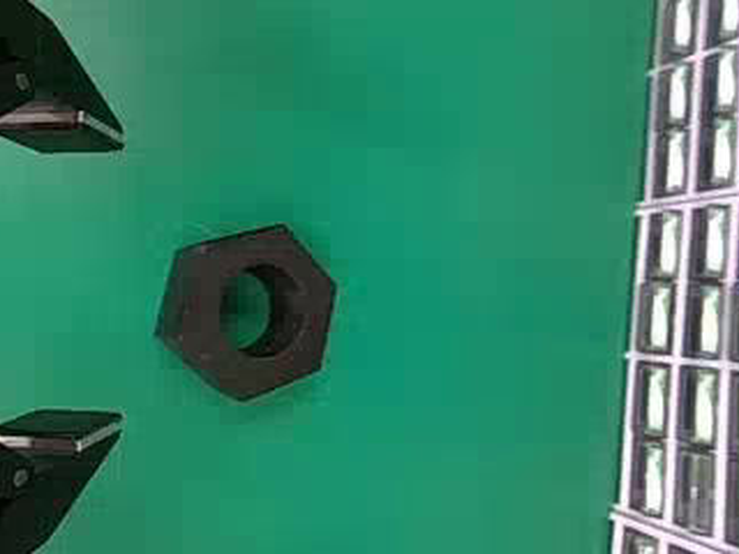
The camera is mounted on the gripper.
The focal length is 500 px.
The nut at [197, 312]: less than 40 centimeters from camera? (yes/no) yes
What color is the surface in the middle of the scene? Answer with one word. Green
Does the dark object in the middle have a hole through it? Yes, it has a round hole through its center.
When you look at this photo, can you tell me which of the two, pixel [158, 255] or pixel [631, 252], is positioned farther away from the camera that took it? pixel [631, 252]
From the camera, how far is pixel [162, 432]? about 28.3 centimeters
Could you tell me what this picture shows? A dark hexagonal nut lies on a plain background between the tips of two black gripper fingers, with a pale grid of small compartments along the right edge.
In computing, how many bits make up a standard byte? Eight bits
